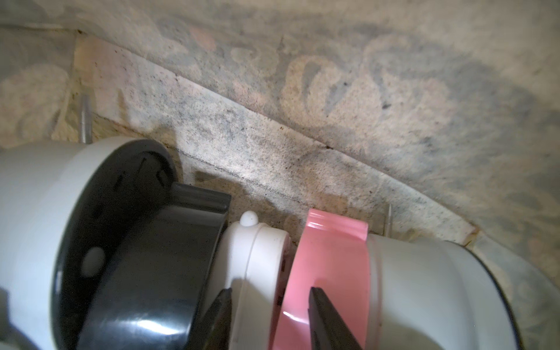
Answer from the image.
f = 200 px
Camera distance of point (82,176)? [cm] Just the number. 8.0
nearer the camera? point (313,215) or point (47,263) point (47,263)
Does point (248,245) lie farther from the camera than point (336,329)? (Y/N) Y.
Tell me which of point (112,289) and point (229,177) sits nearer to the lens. point (112,289)
